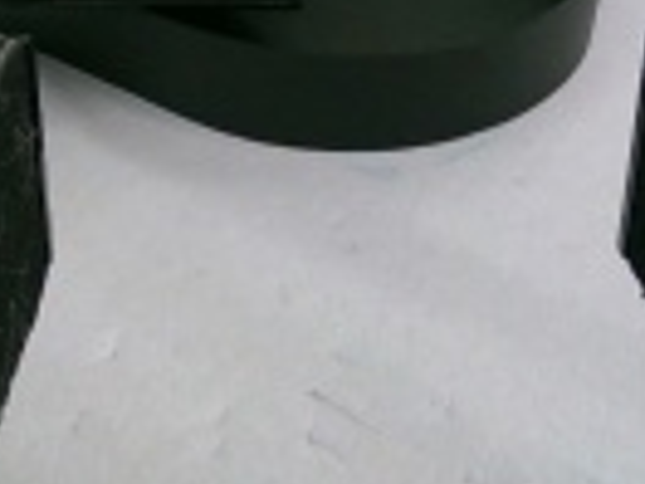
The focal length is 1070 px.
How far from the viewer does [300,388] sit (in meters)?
0.219

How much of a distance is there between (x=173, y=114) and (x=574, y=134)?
0.106 meters

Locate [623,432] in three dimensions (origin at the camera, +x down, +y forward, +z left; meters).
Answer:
(0.037, 0.214, -0.058)

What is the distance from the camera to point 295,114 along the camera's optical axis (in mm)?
267

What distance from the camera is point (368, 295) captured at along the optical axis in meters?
0.239

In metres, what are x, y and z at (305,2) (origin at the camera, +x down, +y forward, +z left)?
(-0.075, 0.327, 0.006)

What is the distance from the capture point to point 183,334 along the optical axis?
8.99 inches

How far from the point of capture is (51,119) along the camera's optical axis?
28.2 cm

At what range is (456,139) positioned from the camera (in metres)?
0.277

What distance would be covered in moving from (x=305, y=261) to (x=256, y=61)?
52mm

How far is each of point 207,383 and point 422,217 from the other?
70mm

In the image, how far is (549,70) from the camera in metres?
0.282

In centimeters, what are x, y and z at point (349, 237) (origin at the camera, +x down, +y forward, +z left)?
(-0.2, 25.1, -0.6)

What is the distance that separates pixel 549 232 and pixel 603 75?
6.9cm

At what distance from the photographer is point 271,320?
232mm

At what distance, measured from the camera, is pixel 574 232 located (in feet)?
0.837

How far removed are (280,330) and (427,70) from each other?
7.5cm
